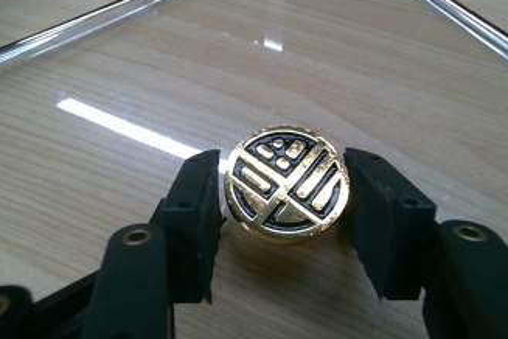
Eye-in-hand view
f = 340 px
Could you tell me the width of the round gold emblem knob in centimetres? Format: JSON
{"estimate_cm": 3.2}
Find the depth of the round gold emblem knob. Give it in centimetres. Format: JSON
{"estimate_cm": 8.6}
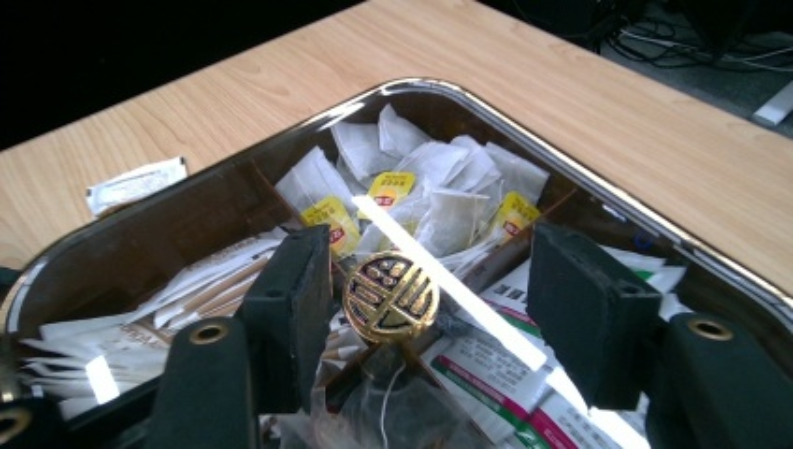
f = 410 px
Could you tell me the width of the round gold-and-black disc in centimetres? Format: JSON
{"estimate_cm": 3.1}
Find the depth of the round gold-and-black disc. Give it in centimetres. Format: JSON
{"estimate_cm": 13.8}
